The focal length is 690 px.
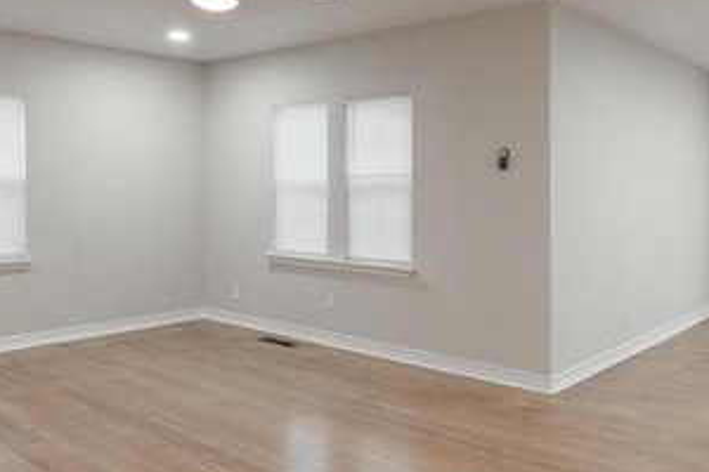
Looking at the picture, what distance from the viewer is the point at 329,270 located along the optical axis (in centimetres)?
611

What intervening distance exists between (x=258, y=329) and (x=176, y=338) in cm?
78

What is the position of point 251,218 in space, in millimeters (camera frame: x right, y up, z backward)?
(-1000, 195, -6804)

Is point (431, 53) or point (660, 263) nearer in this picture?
point (431, 53)

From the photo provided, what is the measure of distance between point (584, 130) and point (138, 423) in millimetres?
3597

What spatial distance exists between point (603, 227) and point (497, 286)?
1.07m

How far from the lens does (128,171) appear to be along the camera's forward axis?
6.63 metres

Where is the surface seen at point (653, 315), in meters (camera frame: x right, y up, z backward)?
(2.66, -0.68, -6.16)

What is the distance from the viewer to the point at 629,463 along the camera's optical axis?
11.8 ft

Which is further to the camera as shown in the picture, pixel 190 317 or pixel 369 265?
pixel 190 317

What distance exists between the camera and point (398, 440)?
3916 mm

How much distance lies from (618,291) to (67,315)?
4719mm

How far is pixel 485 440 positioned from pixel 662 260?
3318 millimetres

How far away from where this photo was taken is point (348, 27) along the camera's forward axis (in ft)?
17.8

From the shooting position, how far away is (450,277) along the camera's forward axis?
5.23 m

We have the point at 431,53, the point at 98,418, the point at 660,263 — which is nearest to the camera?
the point at 98,418

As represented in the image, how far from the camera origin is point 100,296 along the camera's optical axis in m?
6.51

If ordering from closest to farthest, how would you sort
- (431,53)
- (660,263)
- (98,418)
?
(98,418), (431,53), (660,263)

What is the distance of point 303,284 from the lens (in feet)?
20.9

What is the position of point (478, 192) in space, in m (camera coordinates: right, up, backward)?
(0.91, 0.33, -5.02)

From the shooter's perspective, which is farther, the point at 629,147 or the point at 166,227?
the point at 166,227

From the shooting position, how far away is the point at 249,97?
674 cm

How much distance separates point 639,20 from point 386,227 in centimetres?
254
